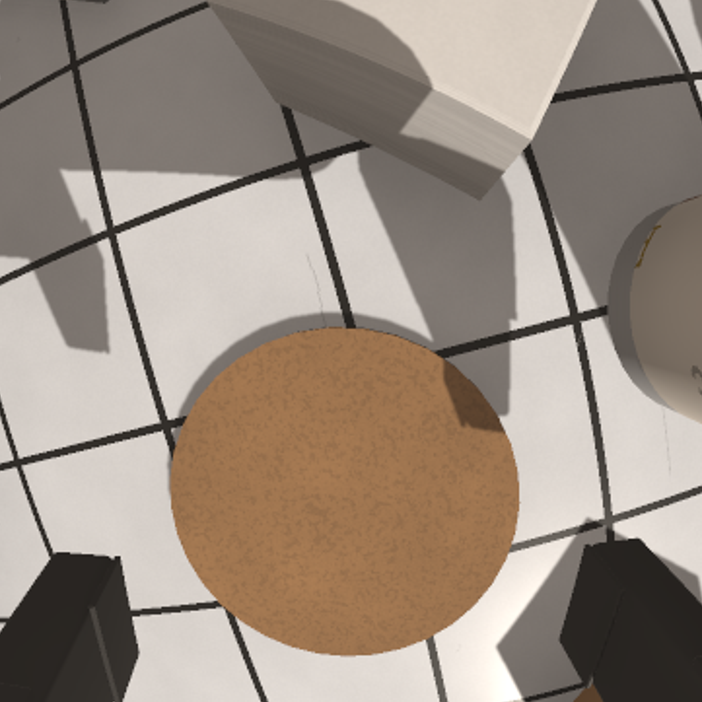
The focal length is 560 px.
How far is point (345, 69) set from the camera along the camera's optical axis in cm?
8.8

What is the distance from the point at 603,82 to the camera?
0.129 metres

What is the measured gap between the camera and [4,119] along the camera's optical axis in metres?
0.143

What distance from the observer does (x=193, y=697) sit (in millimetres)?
156

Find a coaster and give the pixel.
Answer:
(345, 491)

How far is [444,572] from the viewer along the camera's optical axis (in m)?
0.140

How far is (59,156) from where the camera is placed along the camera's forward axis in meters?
0.142

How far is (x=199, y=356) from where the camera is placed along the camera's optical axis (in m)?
0.144

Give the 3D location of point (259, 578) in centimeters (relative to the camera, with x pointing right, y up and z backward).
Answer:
(-2.5, -6.3, -14.5)

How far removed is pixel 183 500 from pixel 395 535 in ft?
0.191

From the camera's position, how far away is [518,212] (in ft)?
0.441

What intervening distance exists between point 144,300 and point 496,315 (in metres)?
0.092

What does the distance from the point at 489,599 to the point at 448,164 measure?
4.51 inches

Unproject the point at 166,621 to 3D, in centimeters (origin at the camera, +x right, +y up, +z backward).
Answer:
(-5.6, -8.4, -15.3)
